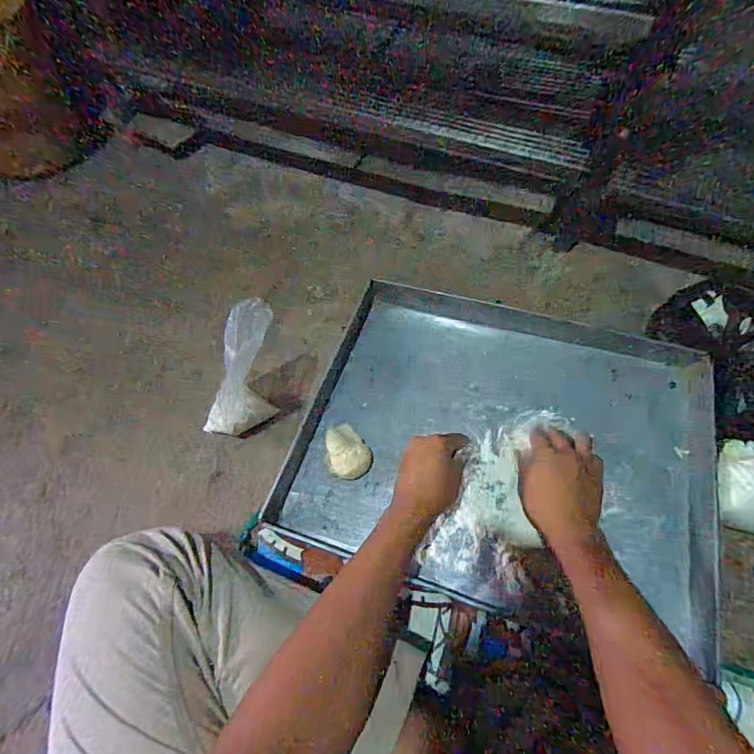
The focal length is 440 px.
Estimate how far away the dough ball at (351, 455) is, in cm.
59.7
